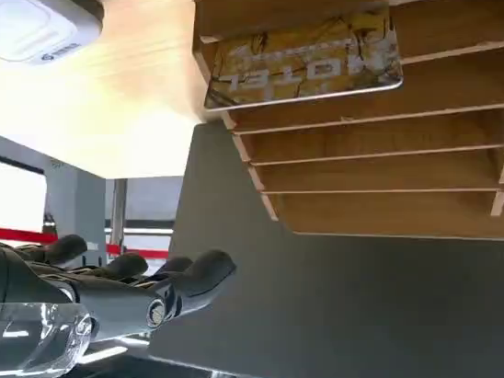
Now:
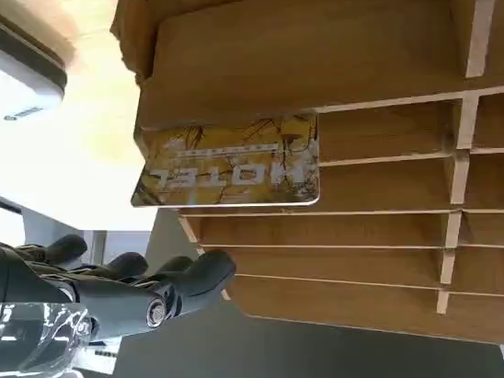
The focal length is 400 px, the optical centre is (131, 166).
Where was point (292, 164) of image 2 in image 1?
[369, 54]
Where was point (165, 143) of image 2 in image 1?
[229, 52]
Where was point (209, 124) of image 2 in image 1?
[274, 28]
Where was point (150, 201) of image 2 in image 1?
[224, 103]
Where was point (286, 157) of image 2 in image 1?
[362, 49]
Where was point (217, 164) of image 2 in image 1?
[289, 63]
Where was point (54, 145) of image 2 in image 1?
[86, 88]
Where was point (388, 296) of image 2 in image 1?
[440, 204]
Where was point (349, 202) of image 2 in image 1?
[411, 104]
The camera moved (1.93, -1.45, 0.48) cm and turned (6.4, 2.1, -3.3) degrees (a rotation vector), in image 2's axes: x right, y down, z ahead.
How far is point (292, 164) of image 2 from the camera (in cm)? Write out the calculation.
Same point in image 1: (369, 54)
Lens distortion: small
Corrected for the turn = (369, 54) rotated by (-6.4, -2.1, 3.3) degrees = (349, 115)
Shift in x = 349 - 292 = 57 px
Pixels from centre = 349 - 131 = 218 px
Depth = (focal length × move right - pixels from centre × move ahead) / shift = (400 × 1.93 - 218 × 0.48) / 57 = (772 - 104.64) / 57 = 667.36 / 57 = 11.7 cm
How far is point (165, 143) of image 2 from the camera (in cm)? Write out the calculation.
Same point in image 1: (229, 52)
Lens distortion: small
Corrected for the turn = (229, 52) rotated by (-6.4, -2.1, 3.3) degrees = (216, 105)
Shift in x = 216 - 165 = 51 px
Pixels from centre = 216 - 131 = 85 px
Depth = (focal length × move right - pixels from centre × move ahead) / shift = (400 × 1.93 - 85 × 0.48) / 51 = (772 - 40.8) / 51 = 731.2 / 51 = 14.3 cm
